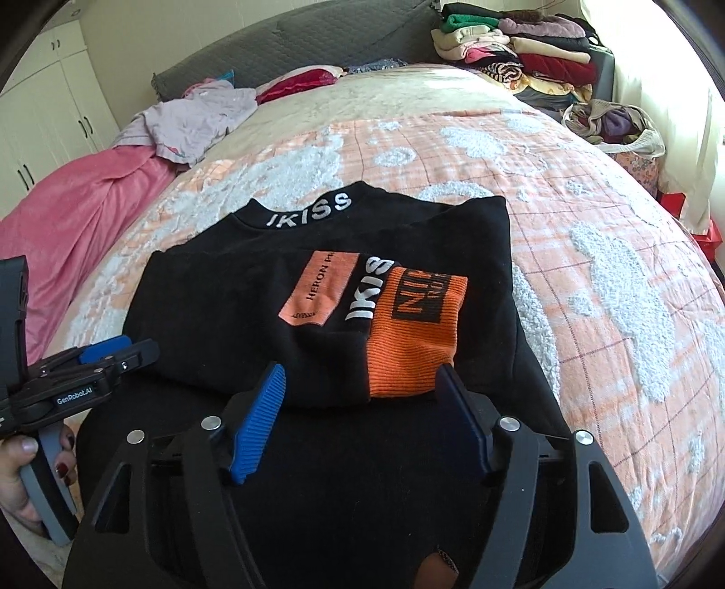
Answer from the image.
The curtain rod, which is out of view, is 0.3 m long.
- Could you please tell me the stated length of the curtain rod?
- 0.3 m
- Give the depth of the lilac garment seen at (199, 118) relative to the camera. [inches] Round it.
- Estimated at 29 in.
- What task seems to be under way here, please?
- Someone seems to be folding a black long-sleeved top using hand-held grippers.
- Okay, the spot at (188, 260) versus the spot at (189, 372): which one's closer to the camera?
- It looks like the spot at (189, 372) is nearer.
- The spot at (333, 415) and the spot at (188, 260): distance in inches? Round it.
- Roughly 9 in in a straight line.
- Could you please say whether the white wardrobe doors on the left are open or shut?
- They are shut.
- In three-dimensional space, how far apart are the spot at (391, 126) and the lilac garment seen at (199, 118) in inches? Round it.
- About 31 in, straight-line.
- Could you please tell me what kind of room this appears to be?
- It appears to be a bedroom with a large bed.
